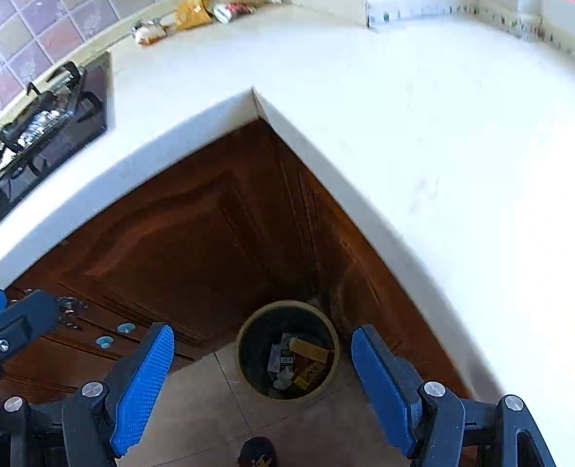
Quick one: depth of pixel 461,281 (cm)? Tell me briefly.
Approximately 14.6 cm.

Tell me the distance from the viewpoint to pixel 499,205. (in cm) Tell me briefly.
16.6 cm or so.

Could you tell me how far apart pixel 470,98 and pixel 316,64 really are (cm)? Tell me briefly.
Roughly 15.5 cm.

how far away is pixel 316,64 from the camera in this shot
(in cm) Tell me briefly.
About 26.9 cm from the camera.

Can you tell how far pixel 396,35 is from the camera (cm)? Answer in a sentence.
It's 29.2 cm away.

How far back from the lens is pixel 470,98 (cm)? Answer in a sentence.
Its depth is about 22.2 cm.

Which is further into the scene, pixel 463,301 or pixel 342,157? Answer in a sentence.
Pixel 342,157 is the farther one.

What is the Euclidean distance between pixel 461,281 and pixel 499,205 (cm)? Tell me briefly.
Estimated: 6.8 cm.

